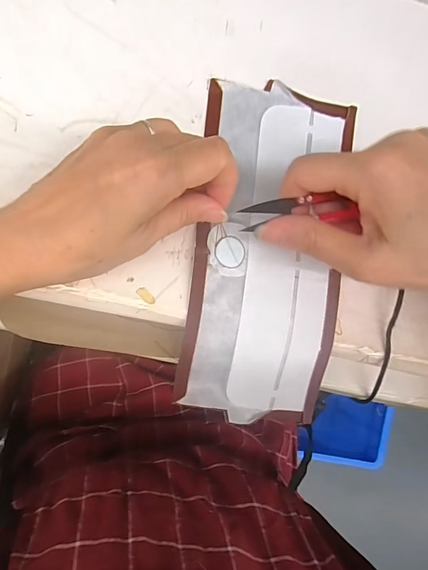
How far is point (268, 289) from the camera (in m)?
0.252
